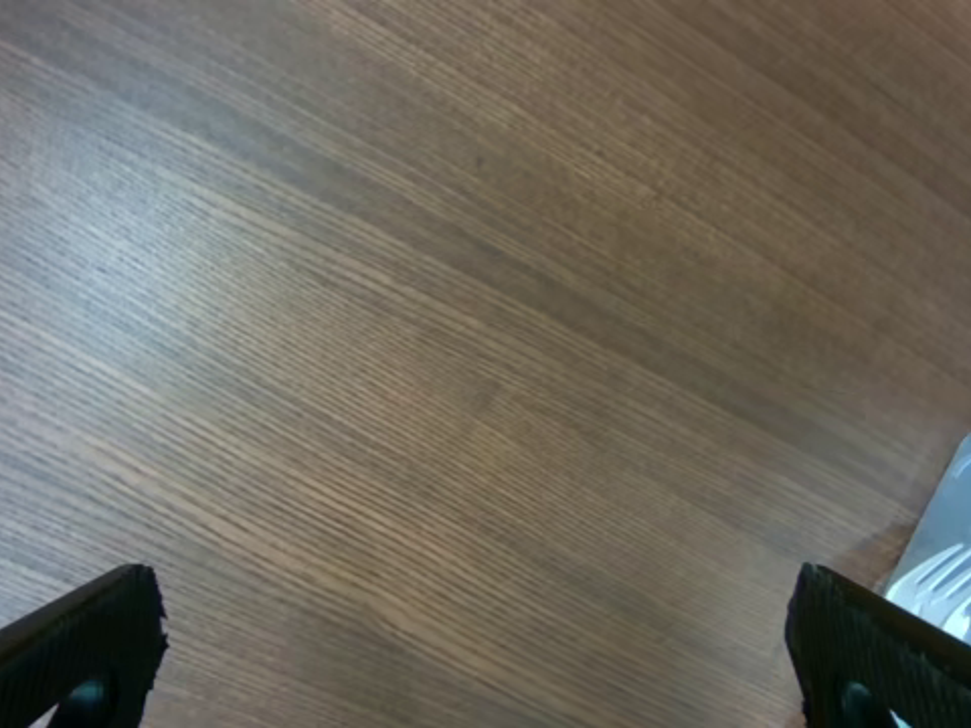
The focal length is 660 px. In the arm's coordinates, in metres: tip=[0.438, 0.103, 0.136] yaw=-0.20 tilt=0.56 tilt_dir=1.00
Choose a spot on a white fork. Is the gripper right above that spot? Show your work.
White fork: pixel (933, 597)
Spot straight below the gripper: (384, 483)
Gap right in the image ≈ 0.245 m
Gap up in the image ≈ -0.055 m
Image right, in the arm's axes = (cos(yaw), sin(yaw)) = (cos(-0.20), sin(-0.20)) = (0.980, -0.199)
Image up, in the arm's axes = (-sin(yaw), cos(yaw)) = (0.199, 0.980)
Move = gap right × image right + gap up × image up = 0.245 × (0.980, -0.199) + (-0.055) × (0.199, 0.980) = (0.229, -0.103) m
New position = tip + move = (0.438, 0.103) + (0.229, -0.103) = (0.667, 0.000) m
Length of the move = √(0.229² + (-0.103)²) = 0.251 m
Lined up (within 0.02 m)? 0.251 ≥ 0.02, so no
